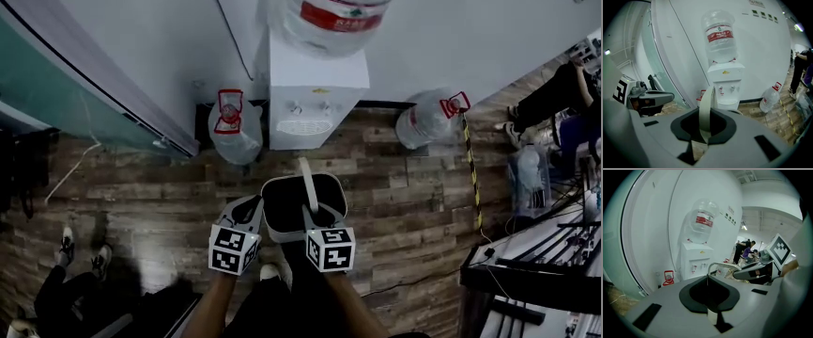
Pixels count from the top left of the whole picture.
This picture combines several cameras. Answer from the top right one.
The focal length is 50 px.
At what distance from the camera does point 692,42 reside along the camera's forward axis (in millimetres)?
482

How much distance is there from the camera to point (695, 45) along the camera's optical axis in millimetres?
497

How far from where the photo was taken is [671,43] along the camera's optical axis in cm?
46.5

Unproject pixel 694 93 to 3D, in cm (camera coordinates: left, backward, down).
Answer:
(22.0, -90.7, 18.9)

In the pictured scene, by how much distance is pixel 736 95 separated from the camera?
18.23 inches

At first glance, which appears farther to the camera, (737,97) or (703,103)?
(737,97)

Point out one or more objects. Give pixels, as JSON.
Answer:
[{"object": "handle", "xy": [708, 101]}]

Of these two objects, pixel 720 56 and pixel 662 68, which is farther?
pixel 662 68

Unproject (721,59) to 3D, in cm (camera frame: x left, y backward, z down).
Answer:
(-13.1, -37.4, -20.2)

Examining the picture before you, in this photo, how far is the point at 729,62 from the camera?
375 millimetres

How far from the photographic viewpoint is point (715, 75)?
384mm

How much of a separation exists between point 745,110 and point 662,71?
1508 mm

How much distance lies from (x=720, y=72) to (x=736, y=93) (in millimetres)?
283

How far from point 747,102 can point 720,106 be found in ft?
2.170

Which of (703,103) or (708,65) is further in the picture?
(708,65)

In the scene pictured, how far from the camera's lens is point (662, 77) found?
667mm

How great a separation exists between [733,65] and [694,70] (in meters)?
0.533

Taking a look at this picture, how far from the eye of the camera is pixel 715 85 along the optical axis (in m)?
0.460
